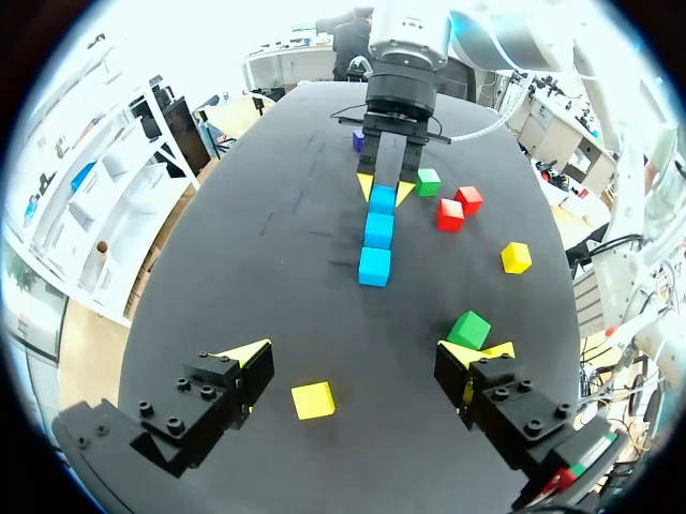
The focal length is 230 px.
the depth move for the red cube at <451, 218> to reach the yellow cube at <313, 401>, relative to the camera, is closer
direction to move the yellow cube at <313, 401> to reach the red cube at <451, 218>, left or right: right
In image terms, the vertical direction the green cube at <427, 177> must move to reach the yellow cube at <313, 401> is down.
